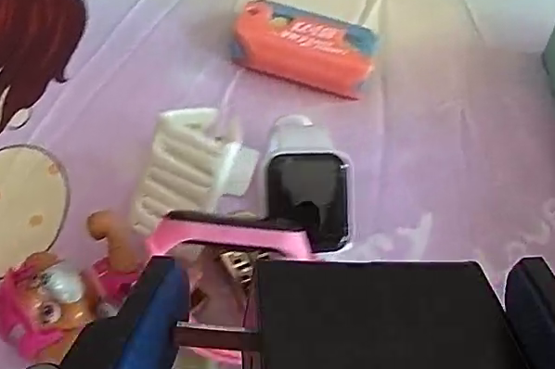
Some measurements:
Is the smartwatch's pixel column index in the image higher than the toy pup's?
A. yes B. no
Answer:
A
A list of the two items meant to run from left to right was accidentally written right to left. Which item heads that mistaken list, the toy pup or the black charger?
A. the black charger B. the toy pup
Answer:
A
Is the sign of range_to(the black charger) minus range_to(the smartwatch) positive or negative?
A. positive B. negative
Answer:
B
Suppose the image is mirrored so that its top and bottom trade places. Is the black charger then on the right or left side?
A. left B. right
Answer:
B
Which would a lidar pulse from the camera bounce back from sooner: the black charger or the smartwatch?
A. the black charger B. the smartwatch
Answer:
A
